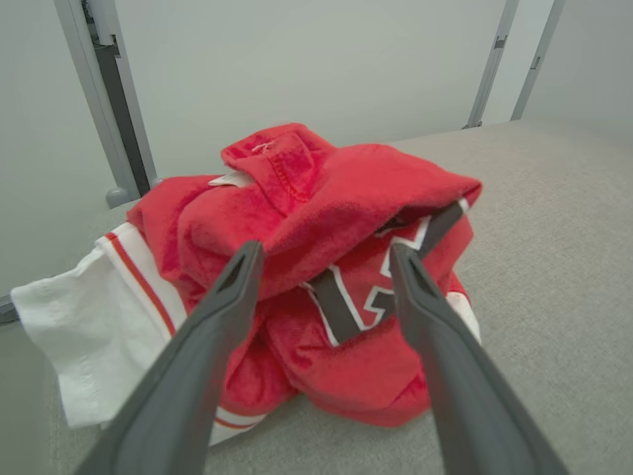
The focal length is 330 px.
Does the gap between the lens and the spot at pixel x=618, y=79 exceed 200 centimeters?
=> Nope.
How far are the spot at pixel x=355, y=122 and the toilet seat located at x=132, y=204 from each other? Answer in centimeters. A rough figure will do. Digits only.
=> Toilet seat not visible.
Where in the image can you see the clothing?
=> x=332, y=198
